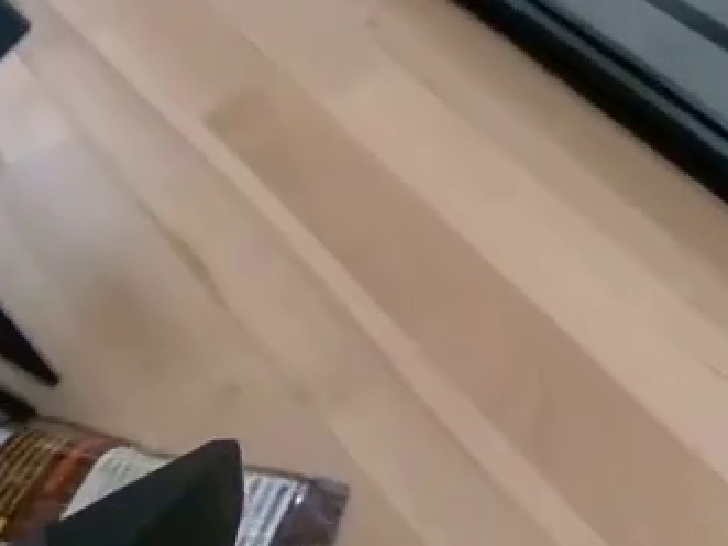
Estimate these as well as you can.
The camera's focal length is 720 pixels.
(1) Forward gap along the approach axis between gripper tips and the brown packet at (7, 476)?
Solution: 92 mm.
(2) Please state the horizontal and vertical adjustment that aligns the gripper's axis with the brown packet at (7, 476).
Solution: 131 mm to the left and 54 mm down.
